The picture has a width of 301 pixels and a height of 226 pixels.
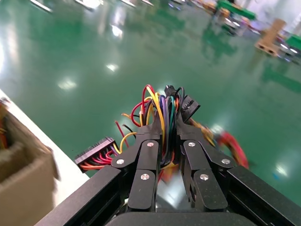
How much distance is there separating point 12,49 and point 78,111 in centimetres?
122.1

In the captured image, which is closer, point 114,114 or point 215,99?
point 114,114

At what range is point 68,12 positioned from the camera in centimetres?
363.2

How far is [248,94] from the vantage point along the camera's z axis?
122.88 inches

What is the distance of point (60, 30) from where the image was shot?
301.2 cm

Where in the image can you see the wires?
[164,110]

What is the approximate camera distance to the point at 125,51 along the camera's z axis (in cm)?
306.5

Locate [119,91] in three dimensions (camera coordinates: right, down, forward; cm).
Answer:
(-33.5, -23.3, 224.9)

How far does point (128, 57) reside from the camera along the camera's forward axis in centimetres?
294.6

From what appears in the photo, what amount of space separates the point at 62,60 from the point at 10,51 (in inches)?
21.00

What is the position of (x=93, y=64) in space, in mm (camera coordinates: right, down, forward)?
(-695, -592, 2535)

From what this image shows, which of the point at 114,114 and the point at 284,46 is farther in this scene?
the point at 284,46

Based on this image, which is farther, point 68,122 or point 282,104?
point 282,104

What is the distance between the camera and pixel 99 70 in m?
2.464

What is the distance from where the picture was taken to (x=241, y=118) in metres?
2.538

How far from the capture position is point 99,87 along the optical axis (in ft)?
7.288

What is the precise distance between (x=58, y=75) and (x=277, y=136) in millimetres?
2617

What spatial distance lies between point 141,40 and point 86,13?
1216mm
